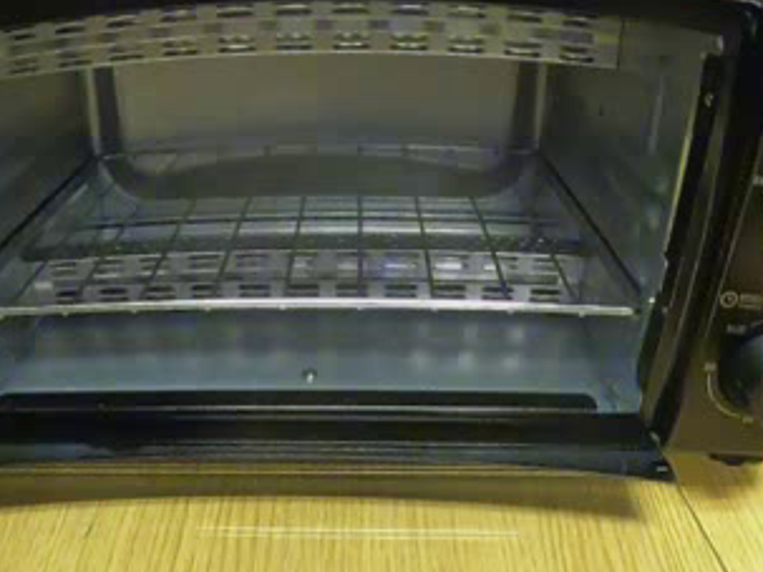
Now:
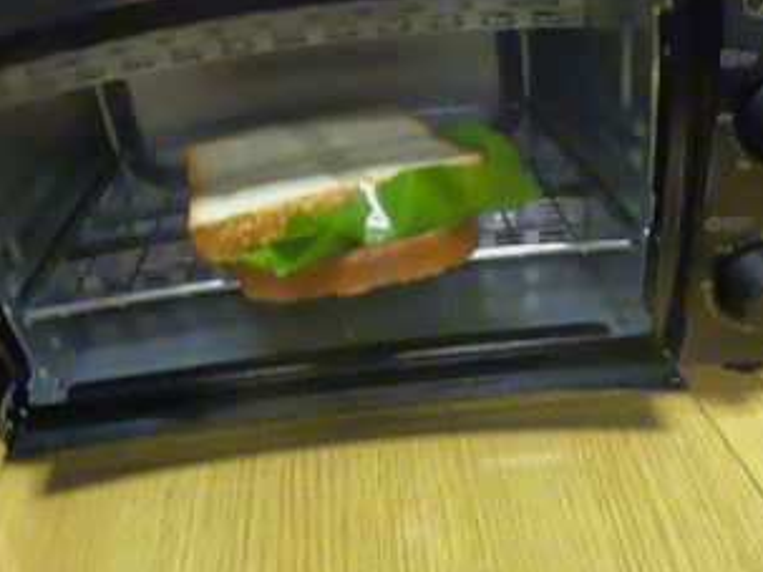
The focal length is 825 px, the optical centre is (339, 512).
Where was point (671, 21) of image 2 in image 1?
[718, 67]
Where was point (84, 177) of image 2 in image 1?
[55, 172]
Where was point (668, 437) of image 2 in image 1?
[644, 528]
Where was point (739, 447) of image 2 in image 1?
[720, 547]
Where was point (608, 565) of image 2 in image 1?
out of view
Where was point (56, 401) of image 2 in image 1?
out of view
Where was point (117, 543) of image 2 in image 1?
out of view
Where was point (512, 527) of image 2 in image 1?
out of view
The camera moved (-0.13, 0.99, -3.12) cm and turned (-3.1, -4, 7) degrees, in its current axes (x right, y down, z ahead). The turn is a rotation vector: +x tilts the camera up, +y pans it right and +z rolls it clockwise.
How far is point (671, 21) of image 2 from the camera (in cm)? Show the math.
In image 1: (718, 67)
Lens distortion: too large to triangulate
Depth by eye ≈ 19.5 cm
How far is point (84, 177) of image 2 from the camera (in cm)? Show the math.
In image 1: (55, 172)
Lens distortion: too large to triangulate
Depth by eye ≈ 35.8 cm
